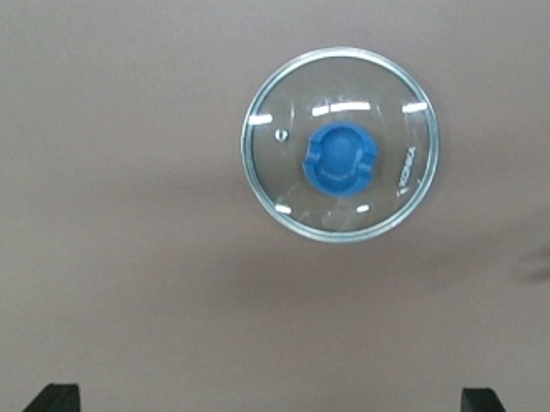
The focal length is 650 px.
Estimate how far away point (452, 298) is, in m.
0.59
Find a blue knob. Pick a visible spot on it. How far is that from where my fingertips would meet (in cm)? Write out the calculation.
Where the fingertips would meet: pixel (273, 400), depth ≈ 16.4 cm
Blue knob: pixel (339, 156), depth ≈ 52.0 cm
Forward = object depth - fingertip depth = 52.0 - 16.4 = 35.6 cm
Right of the fingertips ≈ 3.1 cm
Down from the fingertips ≈ -6.2 cm
Straight-line distance = √(forward² + right² + down²) = √(35.6² + 3.1² + (-6.2)²) = 36.3 cm
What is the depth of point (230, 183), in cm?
57.4
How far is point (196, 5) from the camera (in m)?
0.54
